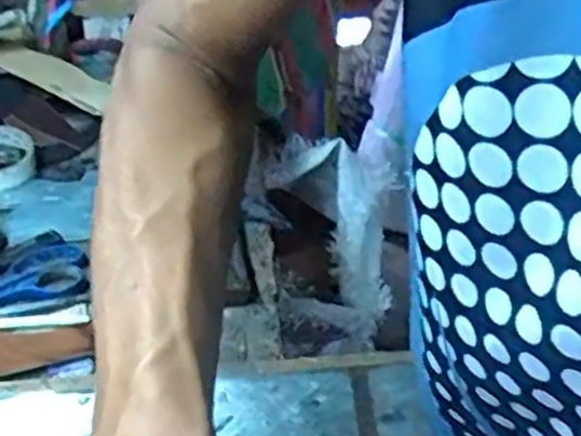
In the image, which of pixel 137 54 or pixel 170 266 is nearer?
pixel 170 266

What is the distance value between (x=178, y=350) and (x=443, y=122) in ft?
0.46

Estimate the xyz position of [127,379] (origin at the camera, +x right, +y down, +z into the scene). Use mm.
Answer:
(-65, 64, 316)

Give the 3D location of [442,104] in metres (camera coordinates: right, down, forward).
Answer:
(0.042, -0.032, 0.240)

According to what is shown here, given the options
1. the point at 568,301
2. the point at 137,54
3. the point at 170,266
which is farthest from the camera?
the point at 137,54

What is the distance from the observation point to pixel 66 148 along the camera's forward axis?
0.91 metres

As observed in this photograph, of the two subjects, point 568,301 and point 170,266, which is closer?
point 568,301

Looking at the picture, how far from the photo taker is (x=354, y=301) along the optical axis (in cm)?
106.6

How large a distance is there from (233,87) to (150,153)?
6.9cm

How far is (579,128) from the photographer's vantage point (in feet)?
0.70

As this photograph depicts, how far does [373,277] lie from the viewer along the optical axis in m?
1.04

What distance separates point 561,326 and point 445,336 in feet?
0.21

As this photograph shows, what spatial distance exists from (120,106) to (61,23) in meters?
0.79

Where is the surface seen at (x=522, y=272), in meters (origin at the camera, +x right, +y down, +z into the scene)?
(0.065, 0.016, 0.243)

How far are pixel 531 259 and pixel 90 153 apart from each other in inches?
29.14

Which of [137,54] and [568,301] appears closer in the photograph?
[568,301]

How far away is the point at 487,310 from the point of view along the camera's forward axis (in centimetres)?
25.9

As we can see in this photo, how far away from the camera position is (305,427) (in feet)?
1.58

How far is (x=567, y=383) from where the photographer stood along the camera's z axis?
241 millimetres

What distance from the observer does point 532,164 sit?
226 millimetres

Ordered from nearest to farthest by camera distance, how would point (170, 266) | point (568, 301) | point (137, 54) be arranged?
point (568, 301)
point (170, 266)
point (137, 54)

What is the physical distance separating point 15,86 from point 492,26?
873 millimetres

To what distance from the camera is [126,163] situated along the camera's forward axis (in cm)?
36.8
